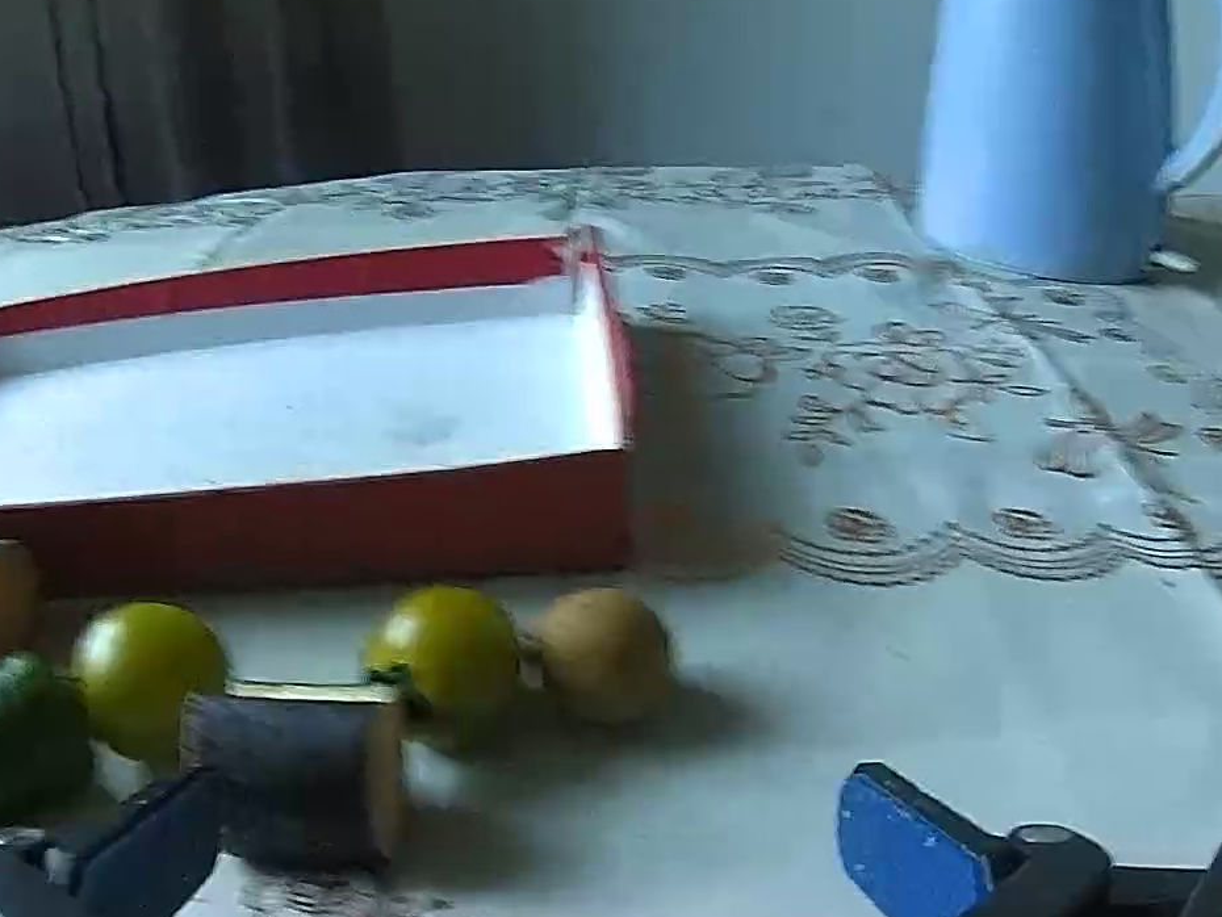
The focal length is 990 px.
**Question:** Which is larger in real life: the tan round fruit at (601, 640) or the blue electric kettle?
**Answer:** blue electric kettle

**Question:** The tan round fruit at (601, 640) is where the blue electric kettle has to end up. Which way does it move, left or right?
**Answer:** left

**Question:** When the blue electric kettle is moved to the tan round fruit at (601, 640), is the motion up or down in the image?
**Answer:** down

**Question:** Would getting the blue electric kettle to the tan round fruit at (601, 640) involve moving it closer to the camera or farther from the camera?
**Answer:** closer

